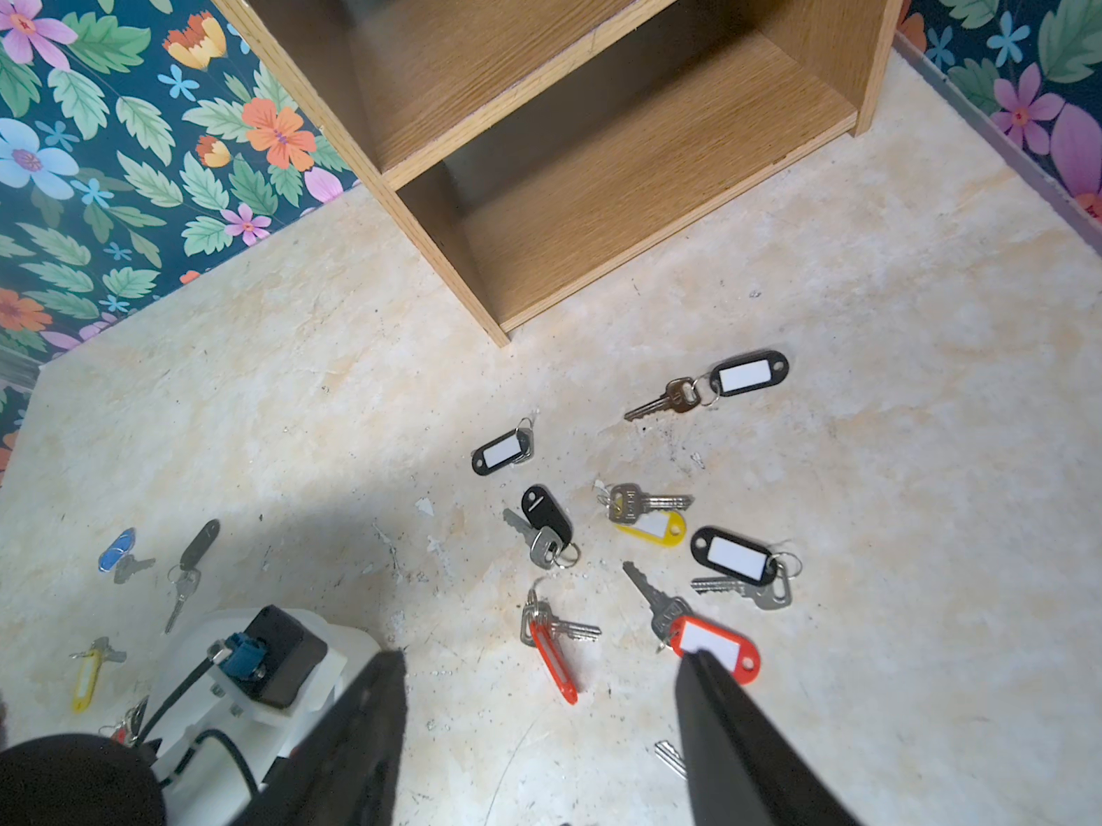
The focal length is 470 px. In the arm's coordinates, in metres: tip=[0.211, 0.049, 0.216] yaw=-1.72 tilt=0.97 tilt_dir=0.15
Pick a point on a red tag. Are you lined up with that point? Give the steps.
Red tag: at (695, 636)
Spot straight below the gripper: (671, 660)
Error right in the image ≈ 0.014 m
Error up in the image ≈ 0.012 m
Image right, in the arm's axes = (cos(yaw), sin(yaw)) = (cos(-1.72), sin(-1.72)) = (-0.149, -0.989)
Image up, in the arm's axes = (-sin(yaw), cos(yaw)) = (0.989, -0.149)
Move = error right * image right + error up * image up = 0.014 * (-0.149, -0.989) + 0.012 * (0.989, -0.149) = (0.010, -0.016) m
Target = tip + move = (0.211, 0.049) + (0.010, -0.016) = (0.221, 0.033) m
Distance to move = sqrt(0.010^2 + (-0.016)^2) = 0.019 m
Lined up (within 0.02 m)? 0.019 < 0.02, so yes
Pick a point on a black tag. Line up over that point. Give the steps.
Black tag: at (540, 508)
Spot straight below the gripper: (671, 660)
Error right in the image ≈ -0.078 m
Error up in the image ≈ 0.088 m
Image right, in the arm's axes = (cos(yaw), sin(yaw)) = (cos(-1.72), sin(-1.72)) = (-0.149, -0.989)
Image up, in the arm's axes = (-sin(yaw), cos(yaw)) = (0.989, -0.149)
Move = error right * image right + error up * image up = -0.078 * (-0.149, -0.989) + 0.088 * (0.989, -0.149) = (0.099, 0.064) m
Target = tip + move = (0.211, 0.049) + (0.099, 0.064) = (0.310, 0.113) m
Distance to move = sqrt(0.099^2 + 0.064^2) = 0.118 m
Lined up before moving (within 0.02 m)? 0.118 >= 0.02, so no
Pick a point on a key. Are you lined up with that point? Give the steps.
Key: at (681, 397)
Spot straight below the gripper: (671, 660)
Error right in the image ≈ 0.024 m
Error up in the image ≈ 0.153 m
Image right, in the arm's axes = (cos(yaw), sin(yaw)) = (cos(-1.72), sin(-1.72)) = (-0.149, -0.989)
Image up, in the arm's axes = (-sin(yaw), cos(yaw)) = (0.989, -0.149)
Move = error right * image right + error up * image up = 0.024 * (-0.149, -0.989) + 0.153 * (0.989, -0.149) = (0.148, -0.047) m
Target = tip + move = (0.211, 0.049) + (0.148, -0.047) = (0.359, 0.002) m
Distance to move = sqrt(0.148^2 + (-0.047)^2) = 0.155 m
Lined up (within 0.02 m)? 0.155 >= 0.02, so no
